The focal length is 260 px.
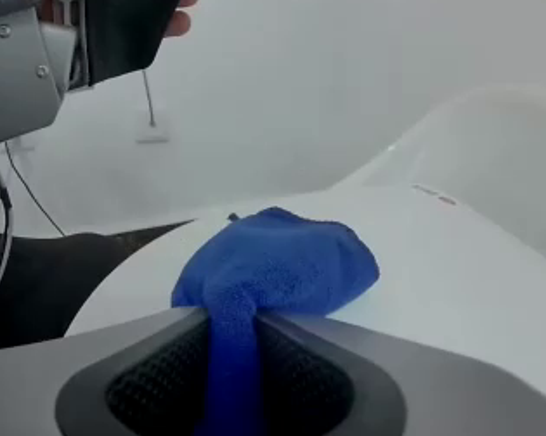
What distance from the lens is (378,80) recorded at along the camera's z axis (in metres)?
0.672

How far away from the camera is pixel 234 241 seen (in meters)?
0.124

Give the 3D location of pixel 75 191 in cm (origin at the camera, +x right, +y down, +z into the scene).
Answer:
(-51.9, -5.5, 57.4)

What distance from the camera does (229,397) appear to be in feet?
0.321

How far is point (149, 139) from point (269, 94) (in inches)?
14.61

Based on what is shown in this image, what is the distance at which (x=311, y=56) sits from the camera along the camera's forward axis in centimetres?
70.8

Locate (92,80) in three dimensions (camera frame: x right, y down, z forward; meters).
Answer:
(-0.101, -0.075, 0.112)

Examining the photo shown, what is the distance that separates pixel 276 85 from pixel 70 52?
718mm

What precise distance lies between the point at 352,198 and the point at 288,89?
561mm

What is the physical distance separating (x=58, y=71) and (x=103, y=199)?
67.1 cm

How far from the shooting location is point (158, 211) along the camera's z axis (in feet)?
2.432

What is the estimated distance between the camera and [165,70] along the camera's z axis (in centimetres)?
53.5

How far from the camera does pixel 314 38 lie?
680 mm

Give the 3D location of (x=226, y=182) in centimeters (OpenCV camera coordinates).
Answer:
(-14.7, -11.1, 81.1)

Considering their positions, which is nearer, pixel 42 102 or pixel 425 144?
pixel 42 102

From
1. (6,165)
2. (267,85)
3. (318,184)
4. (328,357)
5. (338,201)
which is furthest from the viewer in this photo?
(318,184)

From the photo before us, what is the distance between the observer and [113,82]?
0.489 metres

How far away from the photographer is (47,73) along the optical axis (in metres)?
0.071

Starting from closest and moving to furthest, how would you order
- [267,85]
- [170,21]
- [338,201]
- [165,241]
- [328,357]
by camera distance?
1. [328,357]
2. [170,21]
3. [165,241]
4. [338,201]
5. [267,85]

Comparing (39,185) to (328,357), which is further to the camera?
(39,185)

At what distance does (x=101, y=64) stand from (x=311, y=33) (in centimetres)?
75.3

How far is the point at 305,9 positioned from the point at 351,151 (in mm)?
486

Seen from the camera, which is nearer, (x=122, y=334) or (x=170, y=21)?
(x=122, y=334)
